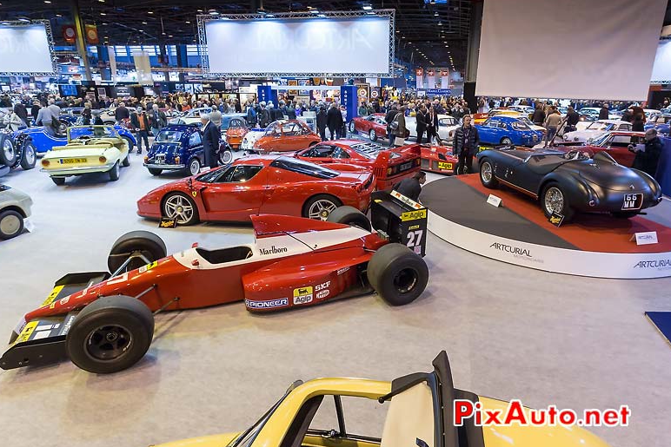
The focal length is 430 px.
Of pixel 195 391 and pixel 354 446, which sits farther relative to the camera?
pixel 195 391

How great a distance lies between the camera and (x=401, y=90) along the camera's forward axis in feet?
150

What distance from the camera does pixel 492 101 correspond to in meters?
26.8

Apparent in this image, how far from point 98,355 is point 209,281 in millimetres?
1288

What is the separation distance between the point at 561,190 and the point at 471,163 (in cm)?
482

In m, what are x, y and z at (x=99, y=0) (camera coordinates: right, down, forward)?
(-9.63, -9.12, 17.41)

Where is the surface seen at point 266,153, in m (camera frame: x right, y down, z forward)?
(-2.26, -2.31, 13.97)

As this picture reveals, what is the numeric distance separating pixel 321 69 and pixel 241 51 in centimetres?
211

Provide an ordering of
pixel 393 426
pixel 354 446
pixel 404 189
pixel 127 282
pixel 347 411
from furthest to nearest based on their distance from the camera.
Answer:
pixel 404 189, pixel 127 282, pixel 347 411, pixel 354 446, pixel 393 426

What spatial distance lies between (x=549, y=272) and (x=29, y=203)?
8.69 metres

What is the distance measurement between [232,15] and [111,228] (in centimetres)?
604

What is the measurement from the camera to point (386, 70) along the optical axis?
9.84m

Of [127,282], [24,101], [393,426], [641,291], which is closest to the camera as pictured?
[393,426]

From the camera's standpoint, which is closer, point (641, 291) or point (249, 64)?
point (641, 291)

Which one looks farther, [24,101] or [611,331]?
[24,101]

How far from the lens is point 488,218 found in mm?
7141

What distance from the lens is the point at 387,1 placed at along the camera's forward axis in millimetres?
22157

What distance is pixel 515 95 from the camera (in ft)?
4.78

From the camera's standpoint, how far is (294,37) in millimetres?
9930

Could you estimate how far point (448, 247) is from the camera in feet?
22.5

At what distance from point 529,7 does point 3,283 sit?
2051 millimetres

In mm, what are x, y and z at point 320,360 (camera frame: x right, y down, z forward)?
(-144, 1296, 4023)

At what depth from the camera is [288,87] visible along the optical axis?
21.5m
